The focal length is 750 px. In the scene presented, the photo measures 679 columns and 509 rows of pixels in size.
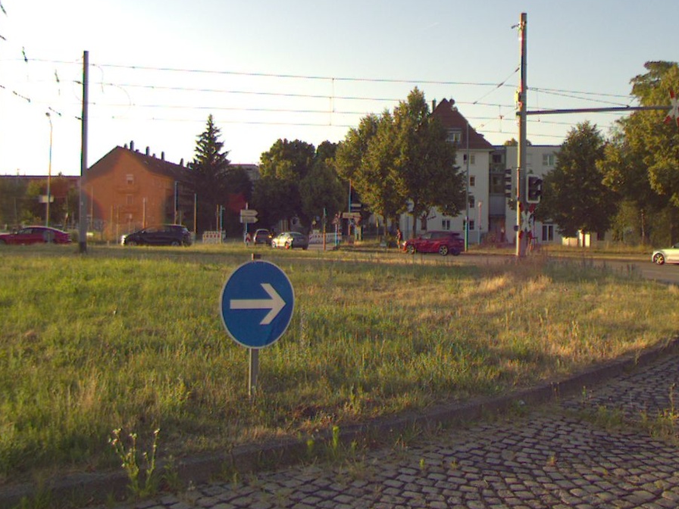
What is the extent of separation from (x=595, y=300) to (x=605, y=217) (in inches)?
1988

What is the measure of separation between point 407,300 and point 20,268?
24.1 feet

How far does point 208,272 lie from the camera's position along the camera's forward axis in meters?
14.6

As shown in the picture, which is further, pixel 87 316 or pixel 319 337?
pixel 87 316

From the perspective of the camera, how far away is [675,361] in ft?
24.8

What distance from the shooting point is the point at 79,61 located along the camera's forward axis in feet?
108

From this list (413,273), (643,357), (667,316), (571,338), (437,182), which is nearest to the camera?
(643,357)

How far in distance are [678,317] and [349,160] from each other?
5988 centimetres

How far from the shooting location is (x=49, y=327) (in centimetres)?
725

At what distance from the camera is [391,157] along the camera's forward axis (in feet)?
185

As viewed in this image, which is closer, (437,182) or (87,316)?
(87,316)

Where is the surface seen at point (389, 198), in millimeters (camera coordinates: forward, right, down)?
(61083, 4173, -4507)

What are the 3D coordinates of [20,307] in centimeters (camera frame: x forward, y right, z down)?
(878, -373, 59)

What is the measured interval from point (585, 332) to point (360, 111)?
62.6 meters

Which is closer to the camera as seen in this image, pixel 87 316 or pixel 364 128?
pixel 87 316

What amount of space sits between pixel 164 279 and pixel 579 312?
21.5 ft

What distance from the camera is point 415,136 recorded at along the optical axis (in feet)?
195

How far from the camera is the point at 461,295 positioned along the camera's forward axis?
40.8 ft

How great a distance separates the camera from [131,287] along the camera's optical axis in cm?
1110

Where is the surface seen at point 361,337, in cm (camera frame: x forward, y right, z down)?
(726, 21, 77)

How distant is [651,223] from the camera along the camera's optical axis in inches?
2445

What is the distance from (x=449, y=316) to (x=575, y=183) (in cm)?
5274

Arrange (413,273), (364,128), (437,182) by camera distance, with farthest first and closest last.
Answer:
(364,128) → (437,182) → (413,273)
